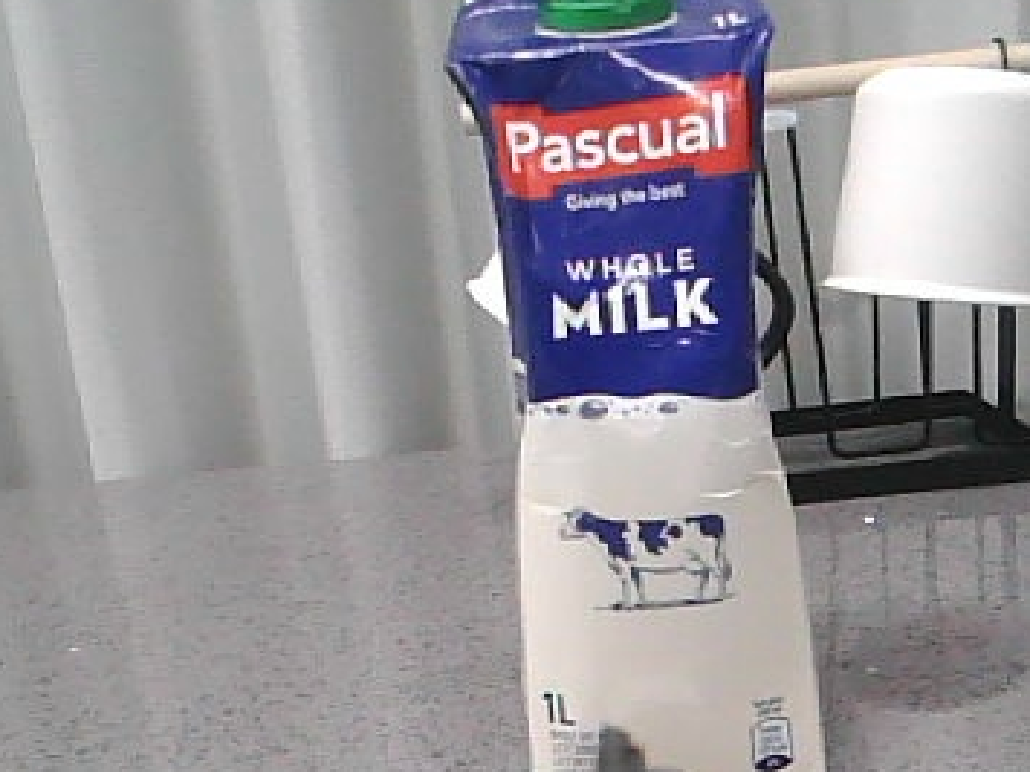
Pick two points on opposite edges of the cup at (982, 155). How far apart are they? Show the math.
Physical size ≈ 8.7 cm
Opposite edges: (967, 301), (992, 71)
Size in pixels = √((992 - 967)² + (301 - 71)²) = 231 px
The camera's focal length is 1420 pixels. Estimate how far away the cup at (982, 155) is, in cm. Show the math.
Depth = focal length × physical size / size in pixels = 1420 × 8.7 / 231 = 53.5 cm
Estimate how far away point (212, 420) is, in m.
0.796
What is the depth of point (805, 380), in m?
0.763
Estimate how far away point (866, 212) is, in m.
0.574
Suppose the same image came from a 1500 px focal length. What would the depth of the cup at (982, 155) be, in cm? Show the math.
Depth = focal length × physical size / size in pixels = 1500 × 8.7 / 231 = 56.5 cm
